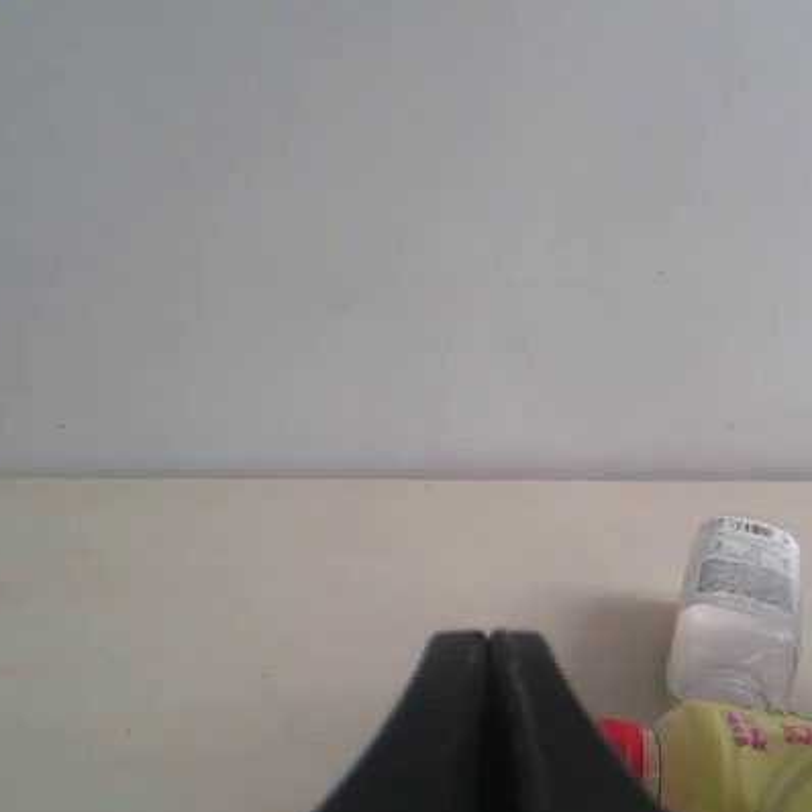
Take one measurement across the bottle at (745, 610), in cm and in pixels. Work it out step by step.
Actual size ≈ 5.8 cm
Edge pixels: (680, 606), (798, 615)
Apparent size = √((798 − 680)² + (615 − 606)²) = 118 px
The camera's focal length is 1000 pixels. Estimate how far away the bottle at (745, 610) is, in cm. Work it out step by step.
Distance from the camera = focal length × actual size / apparent size = 1000 × 5.8 / 118 = 49.2 cm
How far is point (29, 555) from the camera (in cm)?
57.0
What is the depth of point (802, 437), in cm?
83.5
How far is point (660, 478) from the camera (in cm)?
81.4
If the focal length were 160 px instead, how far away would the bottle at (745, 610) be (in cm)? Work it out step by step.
Distance from the camera = focal length × actual size / apparent size = 160 × 5.8 / 118 = 7.9 cm
